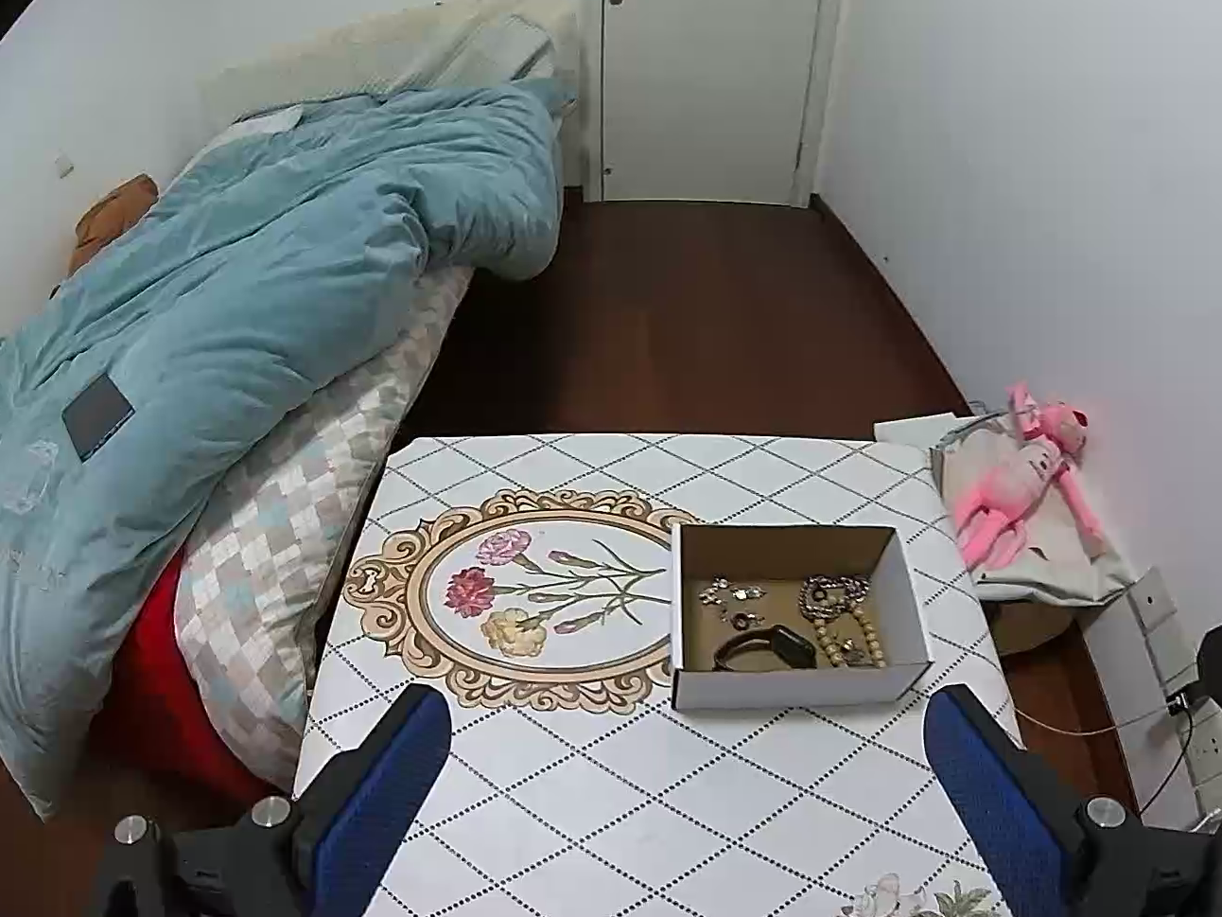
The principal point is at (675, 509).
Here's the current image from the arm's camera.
**Write the position of the pink plush toy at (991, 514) relative to the camera as x, y, z, in mm, using the axes x right, y down, z forward.**
(517, -8, 880)

